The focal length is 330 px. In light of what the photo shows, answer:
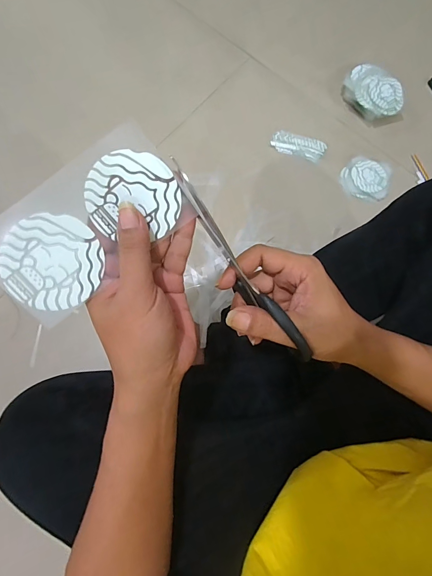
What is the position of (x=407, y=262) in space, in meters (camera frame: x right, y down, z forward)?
(0.237, -0.033, 0.416)

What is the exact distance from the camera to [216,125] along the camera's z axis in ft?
2.181

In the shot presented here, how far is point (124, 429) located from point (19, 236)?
0.161m

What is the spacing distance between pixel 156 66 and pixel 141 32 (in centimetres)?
9.6

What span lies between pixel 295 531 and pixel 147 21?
3.019 feet

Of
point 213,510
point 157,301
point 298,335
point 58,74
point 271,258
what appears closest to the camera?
point 157,301

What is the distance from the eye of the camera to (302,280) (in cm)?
29.4

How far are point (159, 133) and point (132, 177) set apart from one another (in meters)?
0.488

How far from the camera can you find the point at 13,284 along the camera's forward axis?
0.226m

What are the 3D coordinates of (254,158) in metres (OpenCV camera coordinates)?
(0.077, -0.263, 0.663)

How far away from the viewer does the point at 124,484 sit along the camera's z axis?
27.5 centimetres

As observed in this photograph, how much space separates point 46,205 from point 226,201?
460 millimetres

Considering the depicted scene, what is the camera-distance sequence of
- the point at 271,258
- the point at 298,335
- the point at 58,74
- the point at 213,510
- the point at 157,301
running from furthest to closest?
1. the point at 58,74
2. the point at 213,510
3. the point at 271,258
4. the point at 298,335
5. the point at 157,301

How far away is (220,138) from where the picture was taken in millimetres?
660

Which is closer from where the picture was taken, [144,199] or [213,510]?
[144,199]

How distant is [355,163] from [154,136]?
0.410 metres

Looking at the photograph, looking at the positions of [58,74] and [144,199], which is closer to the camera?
[144,199]

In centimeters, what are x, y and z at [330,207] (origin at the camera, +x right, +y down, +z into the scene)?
(22.6, -15.9, 65.2)

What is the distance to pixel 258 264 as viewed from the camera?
296mm

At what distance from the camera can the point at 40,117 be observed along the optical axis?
612 mm

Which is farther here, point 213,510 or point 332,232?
point 332,232

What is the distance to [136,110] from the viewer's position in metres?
0.654

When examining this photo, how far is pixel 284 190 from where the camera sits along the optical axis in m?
0.661
